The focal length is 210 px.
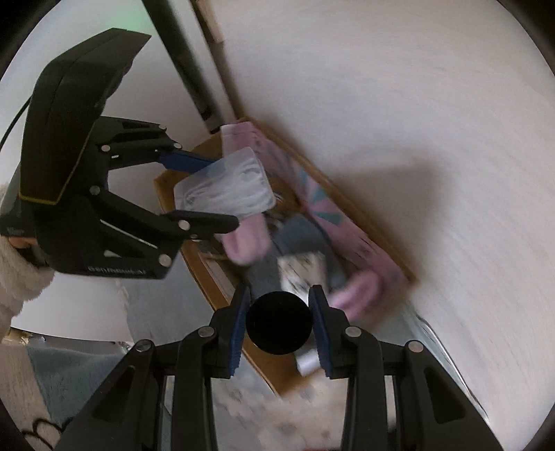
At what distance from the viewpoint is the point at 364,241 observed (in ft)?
0.680

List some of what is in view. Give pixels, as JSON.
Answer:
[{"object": "cardboard box", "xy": [222, 288]}, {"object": "light blue fluffy fabric", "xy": [69, 375]}, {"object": "white fuzzy sleeve", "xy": [17, 281]}]

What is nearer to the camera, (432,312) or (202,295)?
(432,312)

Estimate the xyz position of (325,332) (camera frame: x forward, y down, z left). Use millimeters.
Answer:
(80, 43, -21)

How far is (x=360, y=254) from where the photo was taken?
220 mm

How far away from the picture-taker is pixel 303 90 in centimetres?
17.1

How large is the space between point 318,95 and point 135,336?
17.32 inches

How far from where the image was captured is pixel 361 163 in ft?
0.565

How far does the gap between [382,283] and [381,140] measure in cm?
14.6

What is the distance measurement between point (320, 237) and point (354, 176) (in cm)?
8.5

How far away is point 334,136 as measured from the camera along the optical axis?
0.593 feet

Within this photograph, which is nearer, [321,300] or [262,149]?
[321,300]

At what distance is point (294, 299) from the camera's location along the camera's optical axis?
0.343 ft

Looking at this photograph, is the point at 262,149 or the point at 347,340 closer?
the point at 347,340

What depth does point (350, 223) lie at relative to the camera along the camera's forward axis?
214mm

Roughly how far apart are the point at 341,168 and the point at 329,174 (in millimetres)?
27

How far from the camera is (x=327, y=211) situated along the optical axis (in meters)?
0.237

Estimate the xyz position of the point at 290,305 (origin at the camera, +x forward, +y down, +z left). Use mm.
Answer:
(104, 39, -8)
